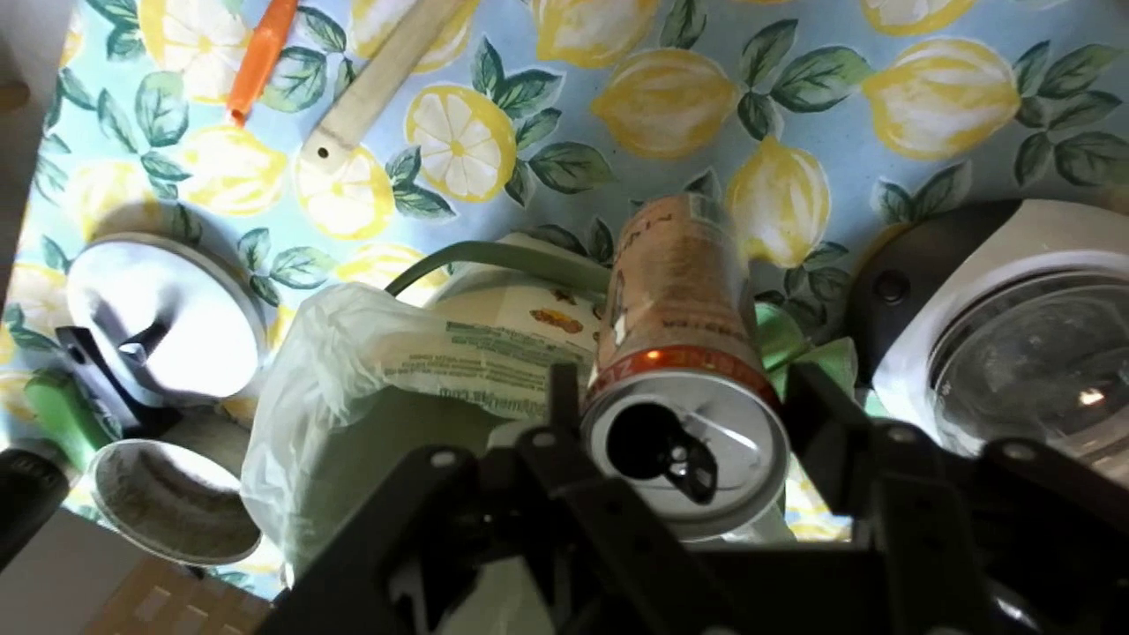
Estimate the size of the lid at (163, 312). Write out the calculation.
True size ~ 15.7 cm
Edge pixels: (106, 237), (227, 396)
Size in the image = sqrt((227 - 106)**2 + (396 - 237)**2) = 200 px
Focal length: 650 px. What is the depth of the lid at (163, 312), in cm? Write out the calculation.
Depth = focal length * true size / size in the image = 650 * 15.7 / 200 = 51.0 cm
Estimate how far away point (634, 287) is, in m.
0.194
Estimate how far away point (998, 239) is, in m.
0.395
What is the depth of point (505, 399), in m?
0.283
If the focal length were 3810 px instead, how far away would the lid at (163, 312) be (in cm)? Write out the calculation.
Depth = focal length * true size / size in the image = 3810 * 15.7 / 200 = 299.1 cm
